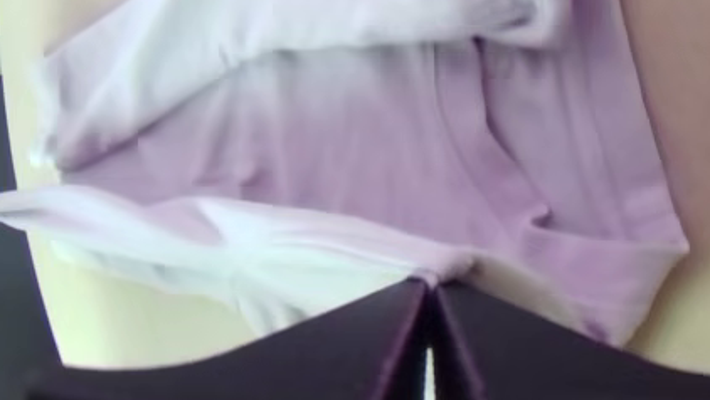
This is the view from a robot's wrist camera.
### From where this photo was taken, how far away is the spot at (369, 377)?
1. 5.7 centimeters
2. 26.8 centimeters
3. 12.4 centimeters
1

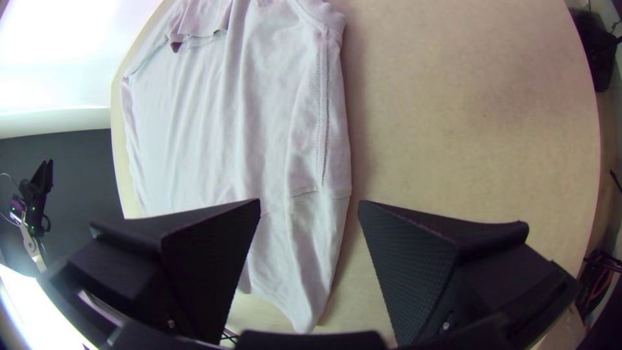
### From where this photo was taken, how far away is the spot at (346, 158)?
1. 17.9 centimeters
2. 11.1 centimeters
1

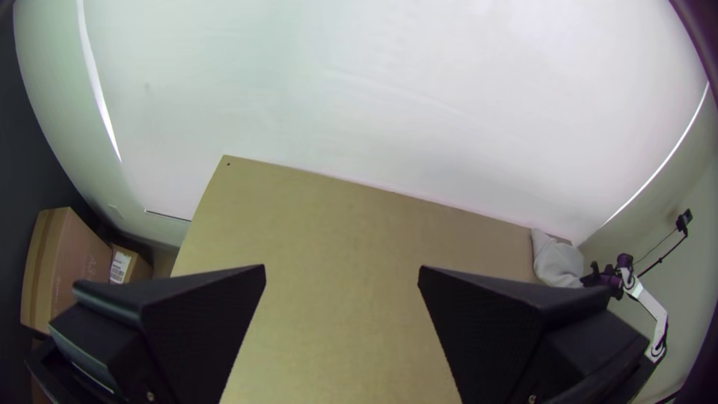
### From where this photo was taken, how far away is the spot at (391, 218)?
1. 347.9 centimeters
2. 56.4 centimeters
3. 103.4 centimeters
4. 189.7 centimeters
2

